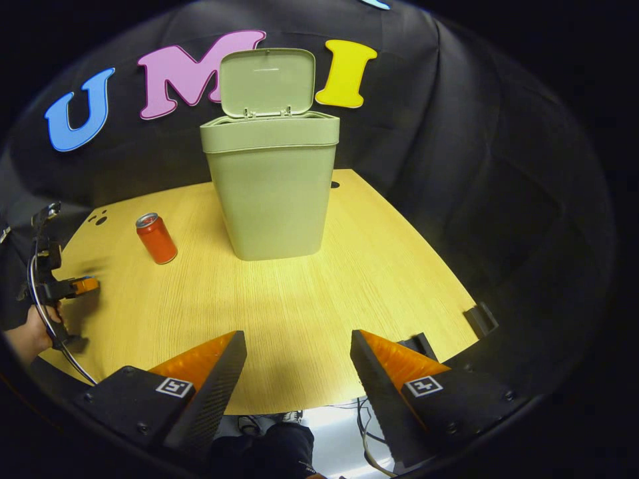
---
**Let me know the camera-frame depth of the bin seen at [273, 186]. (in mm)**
308 mm.

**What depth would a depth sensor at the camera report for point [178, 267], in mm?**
377 mm.

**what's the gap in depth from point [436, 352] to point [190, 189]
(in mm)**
360 mm.

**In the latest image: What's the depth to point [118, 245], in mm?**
398 mm.

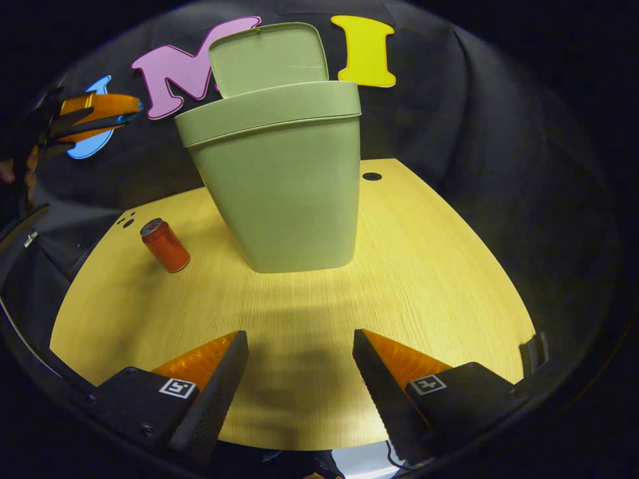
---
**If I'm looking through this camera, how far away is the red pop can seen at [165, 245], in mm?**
323 mm.

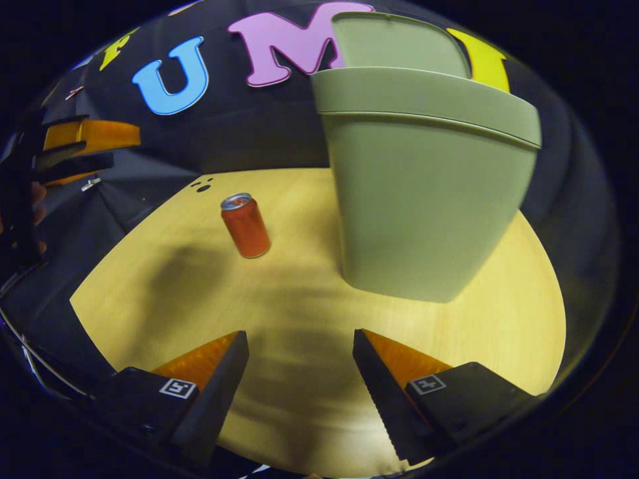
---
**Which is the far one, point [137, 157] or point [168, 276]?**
Point [137, 157].

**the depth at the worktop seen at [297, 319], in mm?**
262 mm.

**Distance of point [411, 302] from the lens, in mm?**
256 mm.

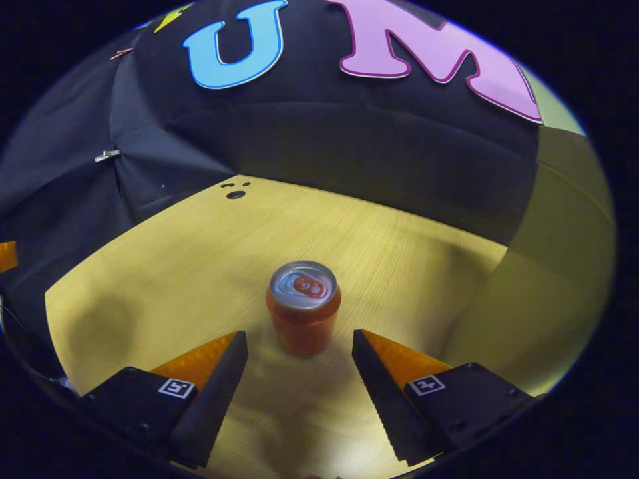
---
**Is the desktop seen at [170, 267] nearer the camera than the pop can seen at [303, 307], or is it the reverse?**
The pop can.

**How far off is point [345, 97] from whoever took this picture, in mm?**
306 mm.

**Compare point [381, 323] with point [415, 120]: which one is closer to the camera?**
Point [381, 323].

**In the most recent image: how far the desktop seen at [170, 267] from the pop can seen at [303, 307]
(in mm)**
306 mm.

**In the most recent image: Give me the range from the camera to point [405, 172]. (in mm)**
384 mm.

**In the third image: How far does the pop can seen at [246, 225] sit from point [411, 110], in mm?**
291 mm.

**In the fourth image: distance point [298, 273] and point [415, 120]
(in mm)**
342 mm.

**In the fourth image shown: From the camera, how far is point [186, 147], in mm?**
563 mm.

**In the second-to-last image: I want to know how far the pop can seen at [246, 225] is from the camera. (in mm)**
327 mm.

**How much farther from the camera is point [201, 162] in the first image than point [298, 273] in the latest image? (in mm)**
413 mm.

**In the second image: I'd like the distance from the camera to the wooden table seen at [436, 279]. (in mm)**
284 mm.

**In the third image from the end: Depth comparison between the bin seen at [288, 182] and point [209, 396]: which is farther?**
The bin seen at [288, 182].

